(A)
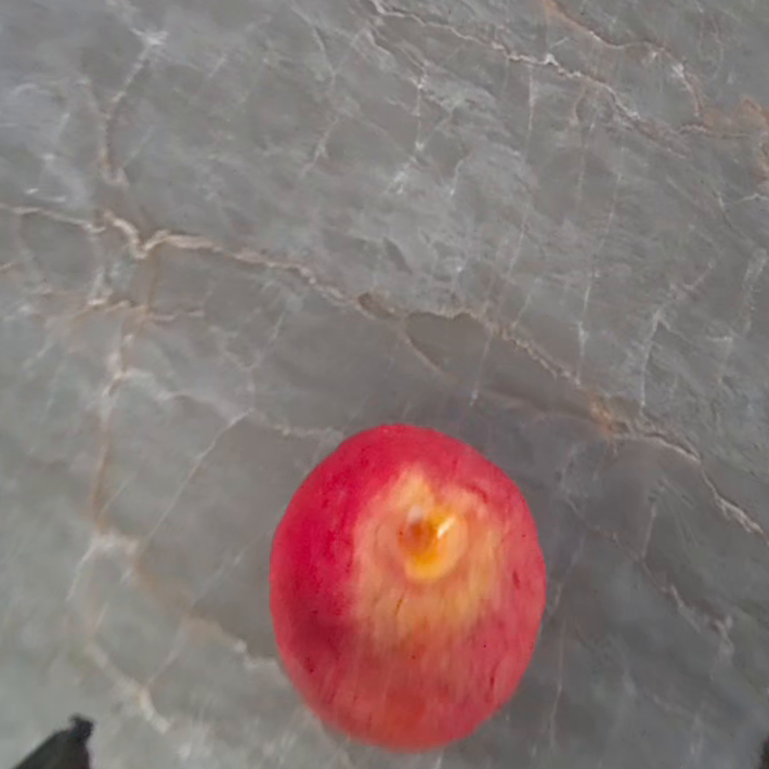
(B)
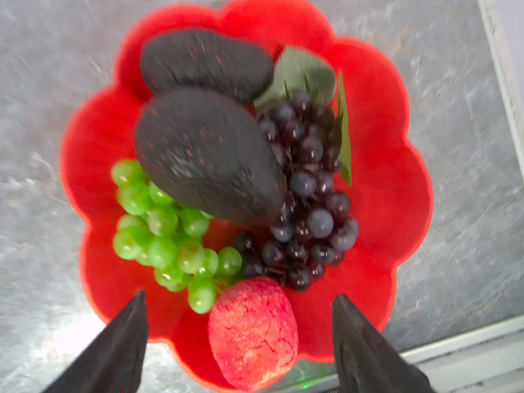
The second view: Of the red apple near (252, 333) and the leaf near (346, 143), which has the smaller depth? The red apple
